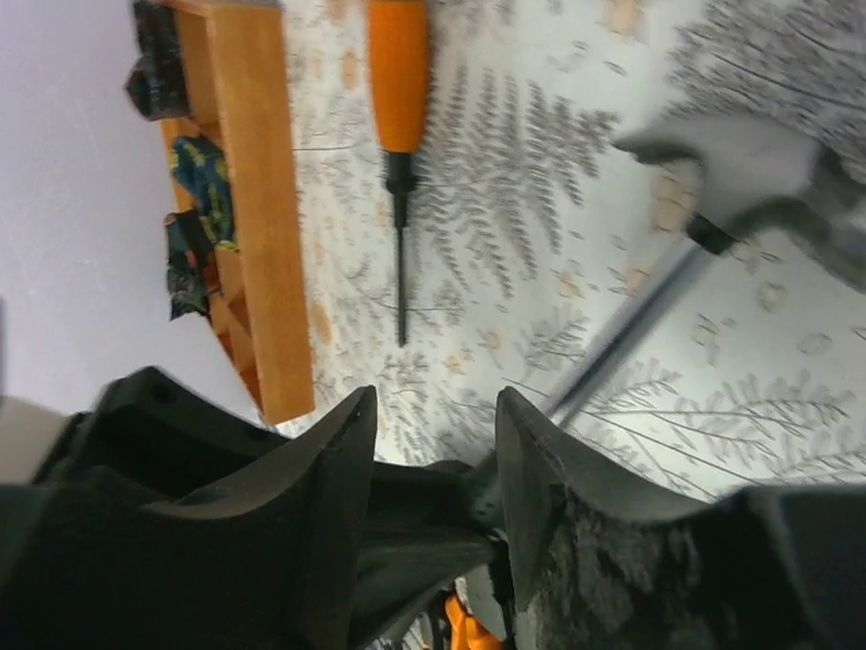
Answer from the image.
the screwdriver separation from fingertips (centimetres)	14.9
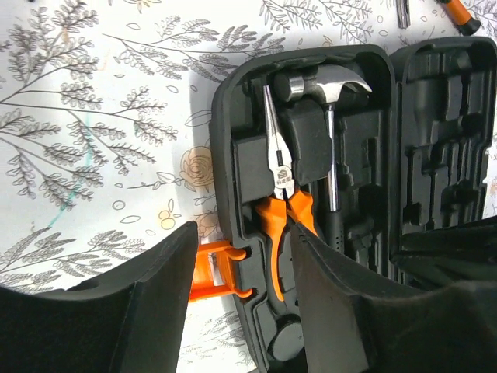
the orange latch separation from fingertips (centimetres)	5.7
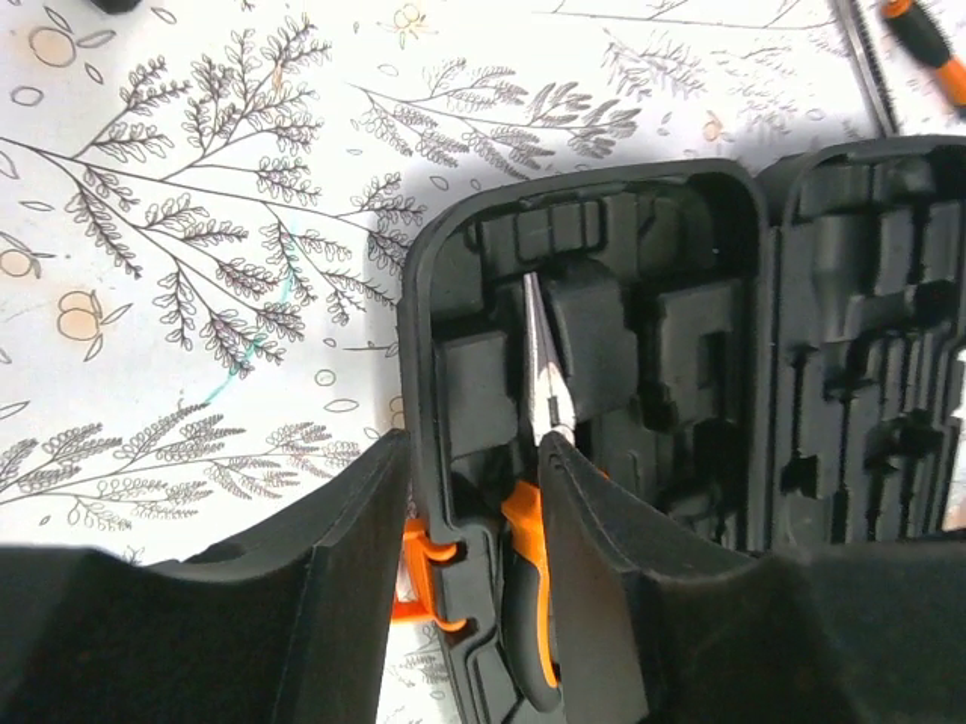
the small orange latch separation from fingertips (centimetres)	5.6
